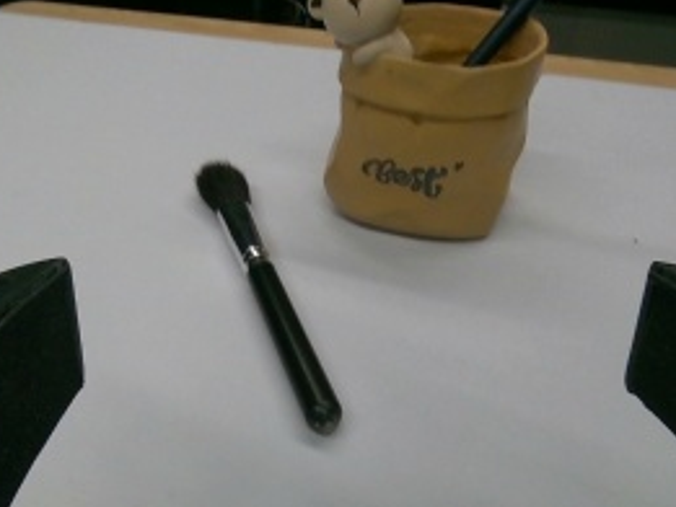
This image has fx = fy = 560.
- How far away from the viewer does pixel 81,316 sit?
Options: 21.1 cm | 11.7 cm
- 21.1 cm
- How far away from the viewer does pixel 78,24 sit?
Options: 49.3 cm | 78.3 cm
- 49.3 cm
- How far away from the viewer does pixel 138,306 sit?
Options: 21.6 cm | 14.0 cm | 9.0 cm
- 21.6 cm
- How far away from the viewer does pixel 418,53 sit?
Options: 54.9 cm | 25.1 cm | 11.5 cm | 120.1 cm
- 25.1 cm
